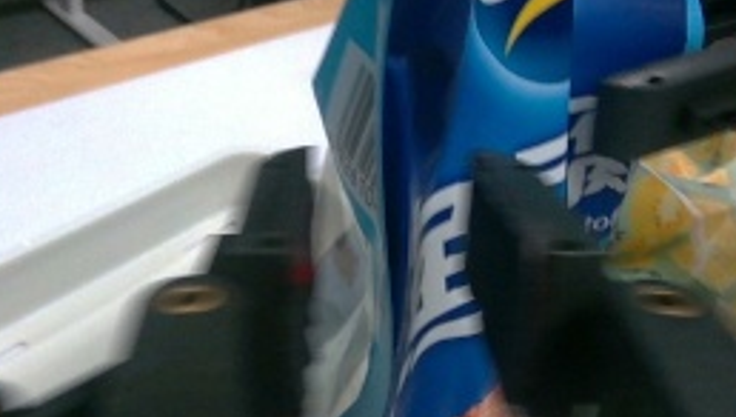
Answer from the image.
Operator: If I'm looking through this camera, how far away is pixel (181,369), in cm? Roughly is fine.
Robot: 6
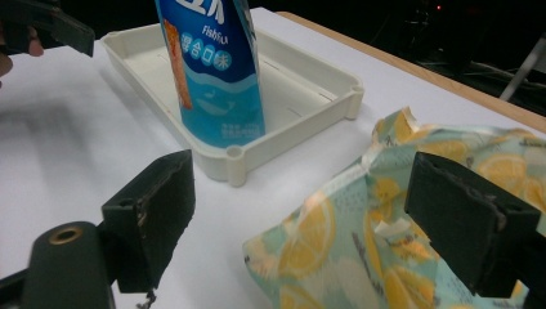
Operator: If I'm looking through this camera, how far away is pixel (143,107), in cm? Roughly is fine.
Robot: 33
